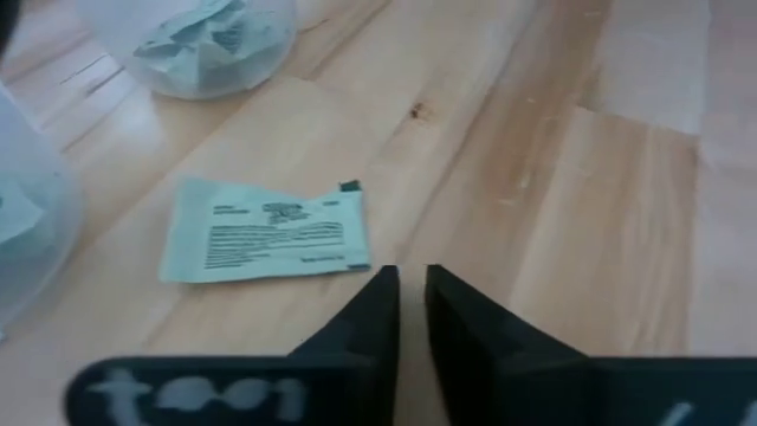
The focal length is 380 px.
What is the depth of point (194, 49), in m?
0.15
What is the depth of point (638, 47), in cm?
17.4
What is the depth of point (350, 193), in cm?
13.2
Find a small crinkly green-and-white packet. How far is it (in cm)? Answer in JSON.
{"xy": [251, 232], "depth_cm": 12.3}
